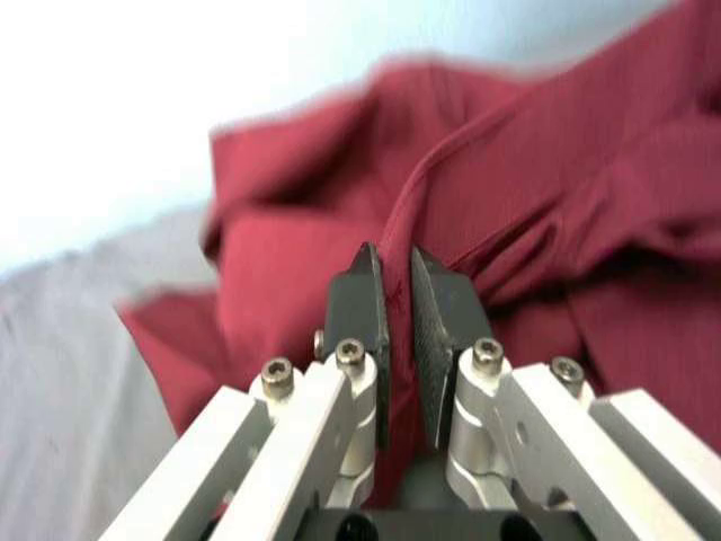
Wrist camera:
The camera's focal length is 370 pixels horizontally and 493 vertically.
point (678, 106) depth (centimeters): 16.0
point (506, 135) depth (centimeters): 16.1
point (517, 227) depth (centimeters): 15.8
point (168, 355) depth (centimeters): 15.7
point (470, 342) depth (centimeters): 9.2
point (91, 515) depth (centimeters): 18.0
